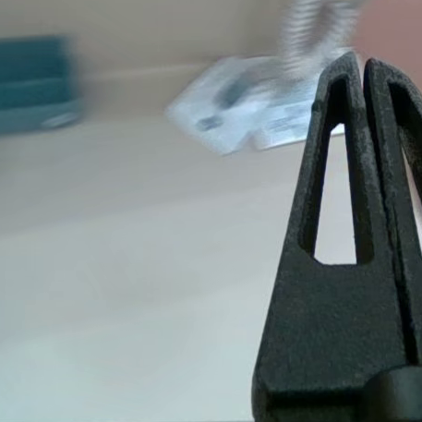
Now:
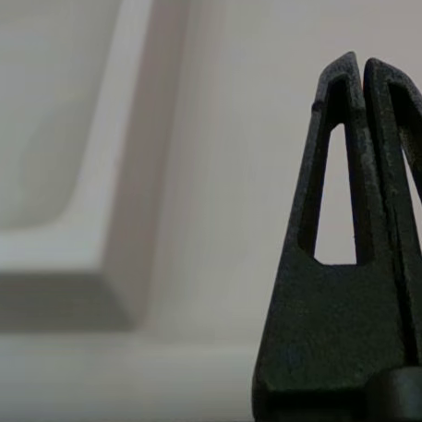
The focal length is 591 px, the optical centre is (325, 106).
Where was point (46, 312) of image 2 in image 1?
out of view
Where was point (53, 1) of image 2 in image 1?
out of view
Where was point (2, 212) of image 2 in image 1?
out of view
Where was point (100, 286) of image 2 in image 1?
out of view
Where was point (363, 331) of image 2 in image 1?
on the gripper
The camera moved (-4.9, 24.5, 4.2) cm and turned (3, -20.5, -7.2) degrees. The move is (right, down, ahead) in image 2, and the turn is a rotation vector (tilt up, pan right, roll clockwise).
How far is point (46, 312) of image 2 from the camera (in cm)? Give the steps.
In image 1: out of view, so can't triangulate
Depth by eye: about 22.4 cm
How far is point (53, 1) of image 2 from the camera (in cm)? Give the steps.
In image 1: out of view, so can't triangulate
Depth by eye: about 39.6 cm
